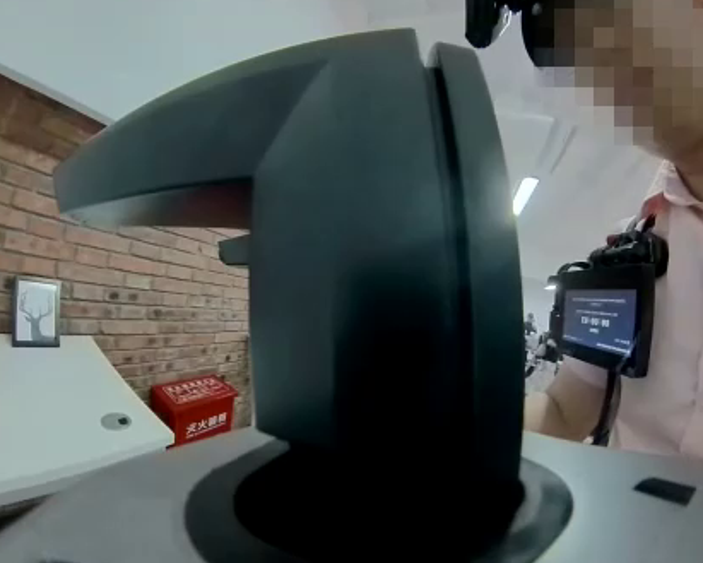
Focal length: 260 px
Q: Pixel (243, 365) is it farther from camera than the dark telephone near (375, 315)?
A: Yes.
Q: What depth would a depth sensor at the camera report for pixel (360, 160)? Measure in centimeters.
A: About 7.7 cm.
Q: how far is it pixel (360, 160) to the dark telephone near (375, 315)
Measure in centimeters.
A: About 4.8 cm.
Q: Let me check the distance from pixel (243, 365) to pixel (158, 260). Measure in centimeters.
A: About 78.7 cm.
